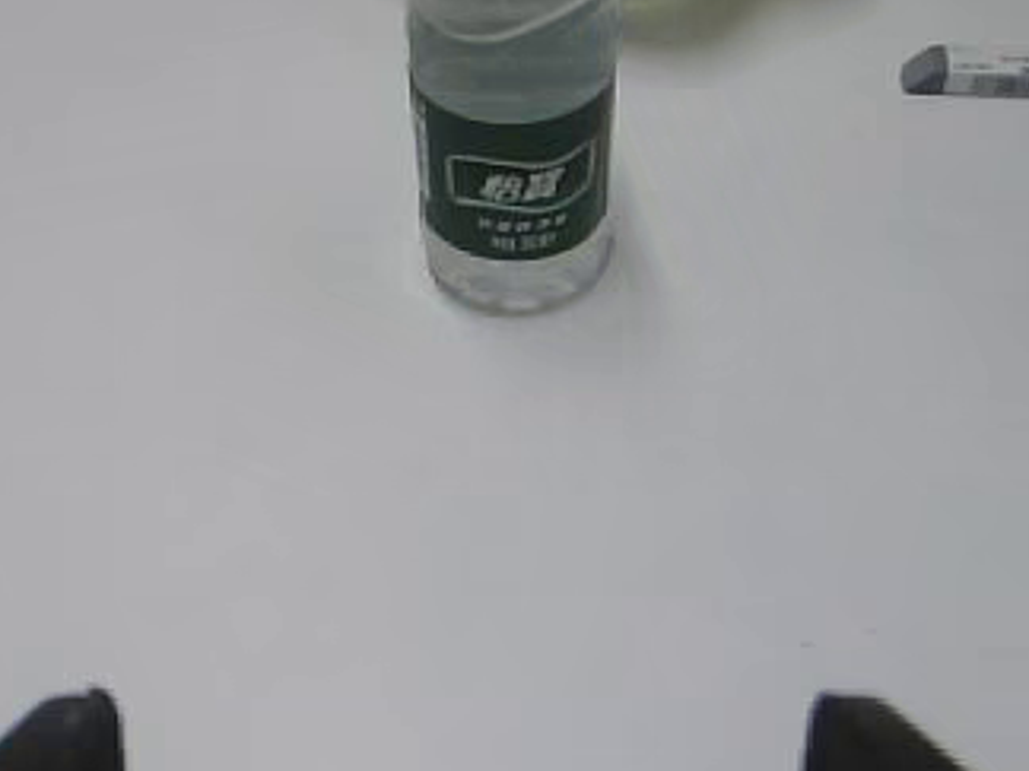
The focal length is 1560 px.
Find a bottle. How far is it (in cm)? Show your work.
Location: (516, 7)
Endpoints: (408, 7), (617, 7)
Size in pixels = 617 - 408 = 209 px
True size ≈ 5.5 cm
Distance from the camera = focal length × true size / size in pixels = 1560 × 5.5 / 209 = 41.1 cm
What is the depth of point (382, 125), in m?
0.546
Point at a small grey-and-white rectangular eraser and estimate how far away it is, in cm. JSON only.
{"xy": [951, 65], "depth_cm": 53.1}
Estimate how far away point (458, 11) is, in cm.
40.9
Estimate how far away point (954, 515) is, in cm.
42.1
